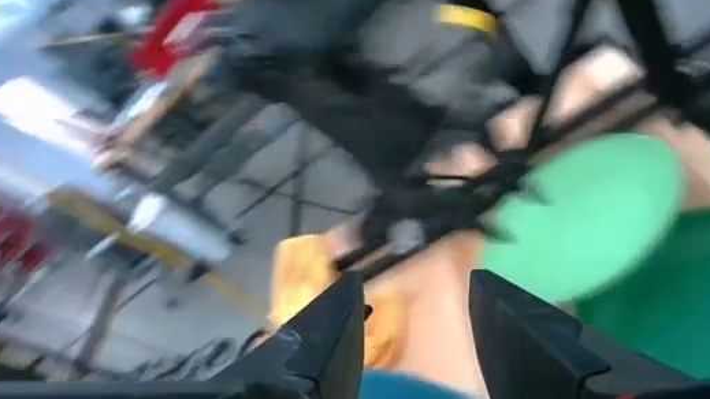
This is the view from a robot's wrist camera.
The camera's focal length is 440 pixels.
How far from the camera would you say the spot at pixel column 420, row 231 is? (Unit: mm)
744 millimeters.
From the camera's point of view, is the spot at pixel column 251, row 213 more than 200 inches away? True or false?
False.
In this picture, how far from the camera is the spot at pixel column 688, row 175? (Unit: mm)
495 millimeters.
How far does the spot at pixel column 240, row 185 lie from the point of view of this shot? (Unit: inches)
139.3 inches.
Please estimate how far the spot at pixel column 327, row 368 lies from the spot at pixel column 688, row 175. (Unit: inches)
23.2 inches.
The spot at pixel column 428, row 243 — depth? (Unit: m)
0.727 meters.
